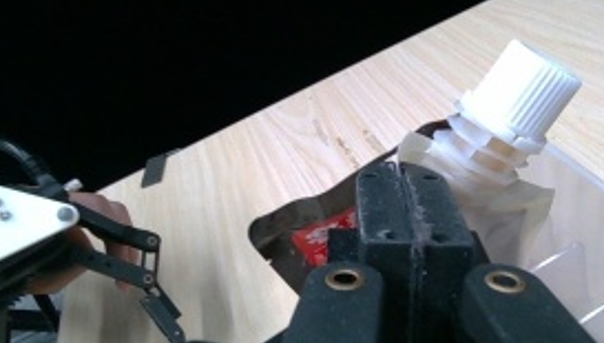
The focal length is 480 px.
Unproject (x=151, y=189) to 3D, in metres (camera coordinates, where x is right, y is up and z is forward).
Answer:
(-0.145, -0.017, 0.485)

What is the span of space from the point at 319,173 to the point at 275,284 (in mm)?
108

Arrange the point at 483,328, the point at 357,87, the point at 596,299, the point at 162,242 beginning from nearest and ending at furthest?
the point at 483,328
the point at 596,299
the point at 162,242
the point at 357,87

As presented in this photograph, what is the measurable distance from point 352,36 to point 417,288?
106.3 cm

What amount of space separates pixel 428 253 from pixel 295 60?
1044 millimetres

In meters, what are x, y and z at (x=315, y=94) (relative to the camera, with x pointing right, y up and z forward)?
(0.015, 0.081, 0.503)

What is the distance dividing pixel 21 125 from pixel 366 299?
1.15 metres

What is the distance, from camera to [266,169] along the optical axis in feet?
1.43

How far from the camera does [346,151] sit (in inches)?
16.28

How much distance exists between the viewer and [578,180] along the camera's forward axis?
0.649ft

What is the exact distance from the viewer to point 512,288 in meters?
0.07

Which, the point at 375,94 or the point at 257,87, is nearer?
the point at 375,94

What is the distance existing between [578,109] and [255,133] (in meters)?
0.29

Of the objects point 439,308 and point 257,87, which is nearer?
point 439,308

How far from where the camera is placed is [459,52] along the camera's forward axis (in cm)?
46.2

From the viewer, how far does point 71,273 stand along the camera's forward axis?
0.971 feet

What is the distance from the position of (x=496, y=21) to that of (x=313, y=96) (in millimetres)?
206

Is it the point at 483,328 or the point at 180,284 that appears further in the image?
the point at 180,284

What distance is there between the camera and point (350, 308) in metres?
0.07

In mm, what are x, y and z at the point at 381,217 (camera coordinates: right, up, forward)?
(14, -8, 84)

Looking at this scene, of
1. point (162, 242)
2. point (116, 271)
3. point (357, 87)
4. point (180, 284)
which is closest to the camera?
point (116, 271)

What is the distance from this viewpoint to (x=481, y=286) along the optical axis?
0.07 m

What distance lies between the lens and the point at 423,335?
7.8 cm
